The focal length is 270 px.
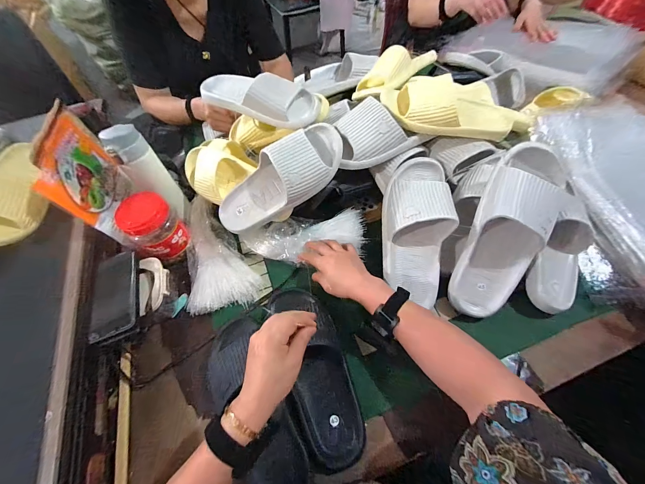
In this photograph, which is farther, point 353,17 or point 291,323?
point 353,17

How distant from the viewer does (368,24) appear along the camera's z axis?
218.0 centimetres

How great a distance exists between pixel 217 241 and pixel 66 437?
1.145 ft

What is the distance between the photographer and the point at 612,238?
487 mm

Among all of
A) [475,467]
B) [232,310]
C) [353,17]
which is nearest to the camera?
[475,467]

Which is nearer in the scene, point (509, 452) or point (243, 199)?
point (509, 452)

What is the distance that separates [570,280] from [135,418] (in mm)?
759

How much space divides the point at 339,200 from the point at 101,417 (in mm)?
542

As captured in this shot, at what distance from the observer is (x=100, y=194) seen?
0.510 meters

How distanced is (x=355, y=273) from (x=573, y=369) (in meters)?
0.411

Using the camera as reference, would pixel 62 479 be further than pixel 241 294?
No

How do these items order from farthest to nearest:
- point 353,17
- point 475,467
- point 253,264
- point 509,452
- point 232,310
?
point 353,17 > point 253,264 > point 232,310 > point 475,467 > point 509,452

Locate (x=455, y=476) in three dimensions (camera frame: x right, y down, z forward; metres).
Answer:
(0.147, 0.259, 0.304)

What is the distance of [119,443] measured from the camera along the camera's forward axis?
0.419 meters

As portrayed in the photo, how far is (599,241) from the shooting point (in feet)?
1.644

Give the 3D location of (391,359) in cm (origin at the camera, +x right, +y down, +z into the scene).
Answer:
(11.1, 19.0, 44.4)

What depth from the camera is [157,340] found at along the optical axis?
49.5 cm

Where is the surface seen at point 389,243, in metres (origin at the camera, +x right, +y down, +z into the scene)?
(0.122, 0.002, 0.496)

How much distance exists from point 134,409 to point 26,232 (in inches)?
14.79

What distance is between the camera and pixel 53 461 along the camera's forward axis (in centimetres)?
33.4

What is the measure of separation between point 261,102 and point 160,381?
0.524 metres

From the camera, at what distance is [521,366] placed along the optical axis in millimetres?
438

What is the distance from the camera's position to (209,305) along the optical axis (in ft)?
1.655
